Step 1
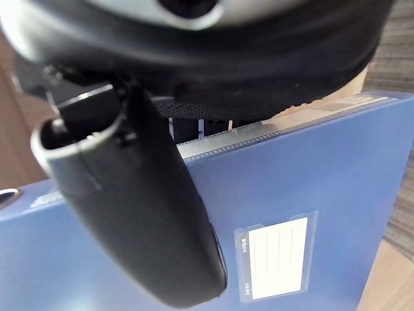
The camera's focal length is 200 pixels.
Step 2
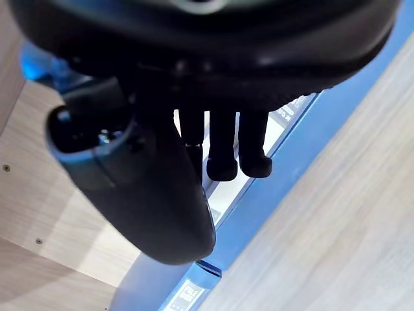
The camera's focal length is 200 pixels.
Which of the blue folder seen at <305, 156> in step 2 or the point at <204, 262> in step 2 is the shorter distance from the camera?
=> The blue folder seen at <305, 156> in step 2
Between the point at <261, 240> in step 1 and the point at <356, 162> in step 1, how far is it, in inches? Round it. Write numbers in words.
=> Three inches
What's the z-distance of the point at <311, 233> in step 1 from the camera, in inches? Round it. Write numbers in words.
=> Five inches
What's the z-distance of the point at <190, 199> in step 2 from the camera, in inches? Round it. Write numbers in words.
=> Three inches
